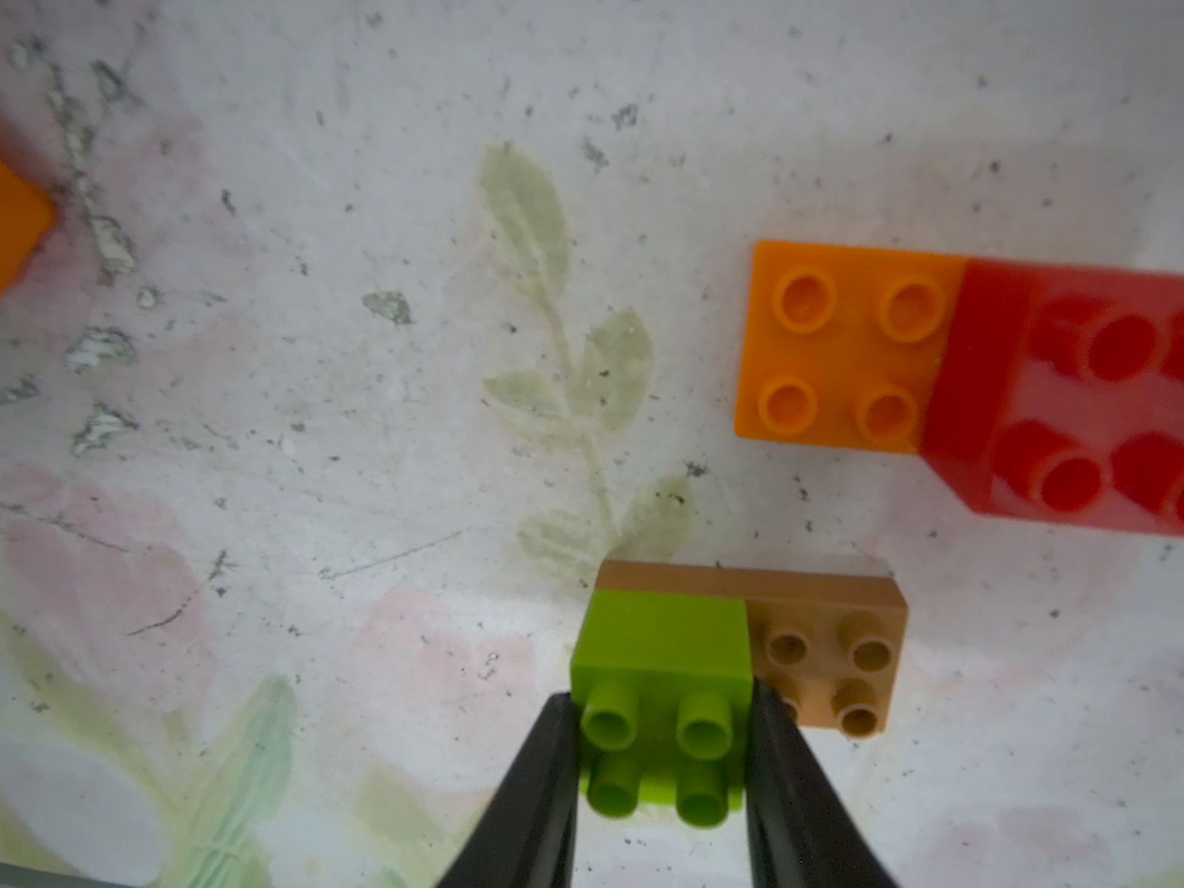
Prompt: teleop here, will the orange long brick at <842, 345> fit between the pads at 0.06 m open?
Response: yes

Prompt: how far the green square brick at <667, 653> from the red square brick at <1121, 400>
Response: 0.073 m

Prompt: Distance, the brown long brick at <826, 647> to the orange long brick at <842, 345>?
Response: 0.059 m

